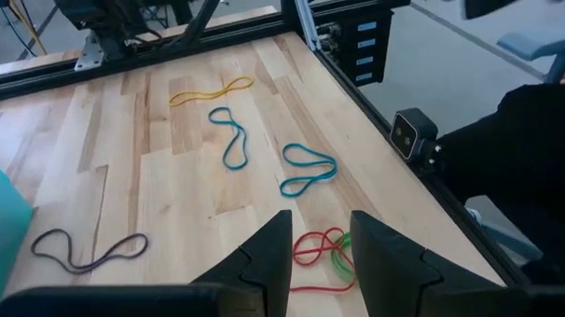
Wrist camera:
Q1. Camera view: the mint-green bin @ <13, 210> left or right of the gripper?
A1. left

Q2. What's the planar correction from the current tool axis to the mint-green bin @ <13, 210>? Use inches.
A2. 12.7 to the left / 3.9 down

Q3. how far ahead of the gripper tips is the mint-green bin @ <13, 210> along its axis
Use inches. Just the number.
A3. 7.8

